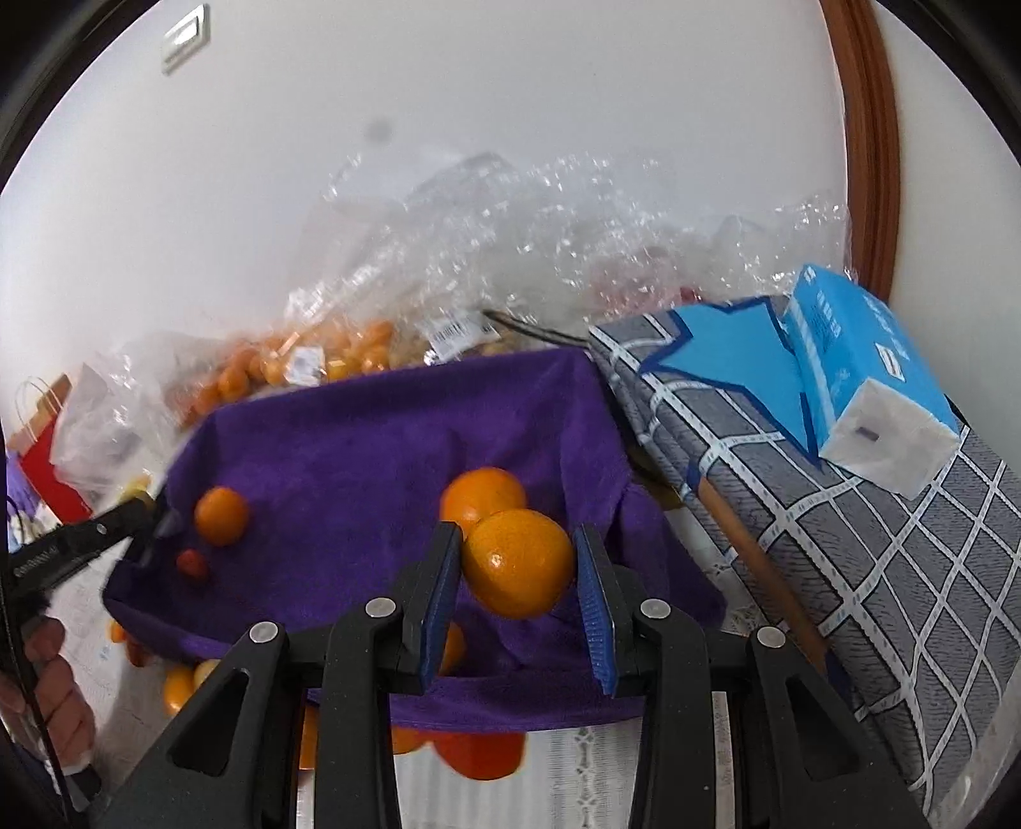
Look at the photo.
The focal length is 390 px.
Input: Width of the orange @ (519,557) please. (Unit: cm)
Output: roughly 3.1 cm
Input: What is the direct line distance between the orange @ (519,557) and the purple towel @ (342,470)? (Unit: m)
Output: roughly 0.184 m
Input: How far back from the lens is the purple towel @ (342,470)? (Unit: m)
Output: roughly 0.243 m
